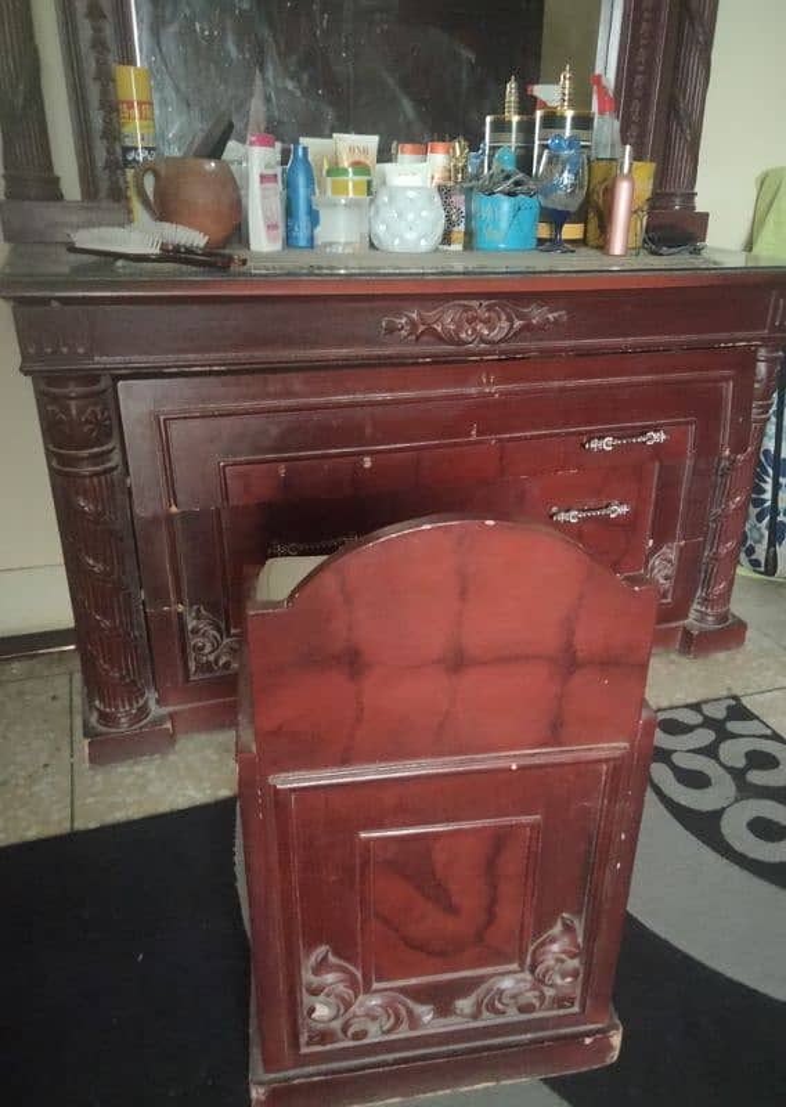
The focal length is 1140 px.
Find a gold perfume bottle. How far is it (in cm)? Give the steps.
Location: (566, 127)
Edge pixels: (565, 67), (566, 240)
Span in the image = √((566 − 565)² + (240 − 67)²) = 173 px
Real span ≈ 27.6 cm
Depth = focal length × real span ÷ span in the image = 1140 × 27.6 ÷ 173 = 181.9 cm
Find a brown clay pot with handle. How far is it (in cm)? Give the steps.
Location: (191, 195)
Edge pixels: (136, 170), (240, 217)
Span in the image = √((240 − 136)² + (217 − 170)²) = 114 px
Real span ≈ 15.8 cm
Depth = focal length × real span ÷ span in the image = 1140 × 15.8 ÷ 114 = 158.0 cm
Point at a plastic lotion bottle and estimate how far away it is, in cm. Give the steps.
Location: (263, 194)
Edge pixels: (262, 134), (266, 249)
Span in the image = √((266 − 262)² + (249 − 134)²) = 115 px
Real span ≈ 16.2 cm
Depth = focal length × real span ÷ span in the image = 1140 × 16.2 ÷ 115 = 160.6 cm
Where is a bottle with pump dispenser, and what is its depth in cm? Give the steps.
Location: (620, 208)
Edge pixels: (615, 256), (628, 147)
Span in the image = √((628 − 615)² + (256 − 147)²) = 110 px
Real span ≈ 16.5 cm
Depth = focal length × real span ÷ span in the image = 1140 × 16.5 ÷ 110 = 171.0 cm
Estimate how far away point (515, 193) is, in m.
1.711
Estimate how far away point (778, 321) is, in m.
1.717
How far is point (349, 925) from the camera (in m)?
1.146
